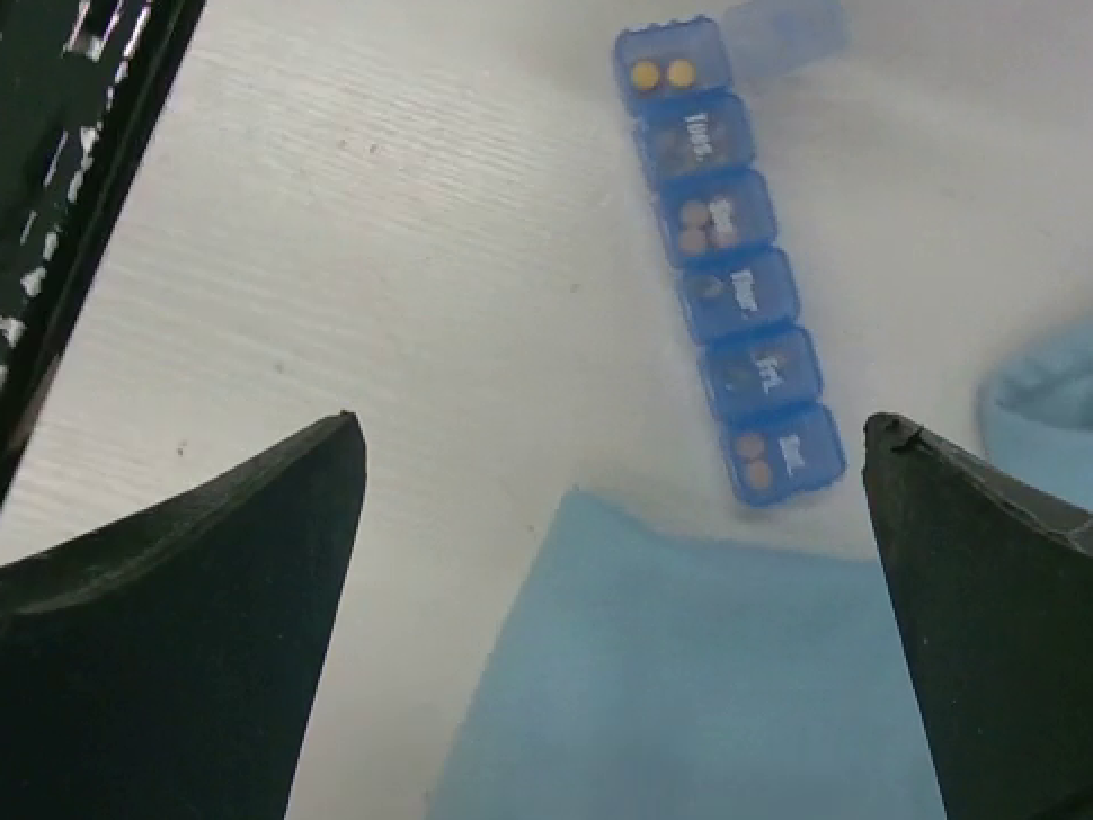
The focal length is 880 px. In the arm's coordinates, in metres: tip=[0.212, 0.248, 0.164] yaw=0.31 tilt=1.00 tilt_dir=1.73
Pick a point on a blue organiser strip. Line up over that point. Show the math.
Blue organiser strip: pixel (762, 375)
Spot straight below the gripper: (513, 421)
Gap right in the picture ~ 0.081 m
Gap up in the picture ~ 0.015 m
Picture right, in the arm's axes = (cos(yaw), sin(yaw)) = (cos(0.31), sin(0.31)) = (0.952, 0.305)
Picture up, in the arm's axes = (-sin(yaw), cos(yaw)) = (-0.305, 0.952)
Move = gap right * picture right + gap up * picture up = 0.081 * (0.952, 0.305) + 0.015 * (-0.305, 0.952) = (0.073, 0.039) m
Goal = tip + move = (0.212, 0.248) + (0.073, 0.039) = (0.285, 0.287) m
Distance to move = sqrt(0.073**2 + 0.039**2) = 0.083 m
Lined up already (within 0.02 m)? 0.083 >= 0.02, so no
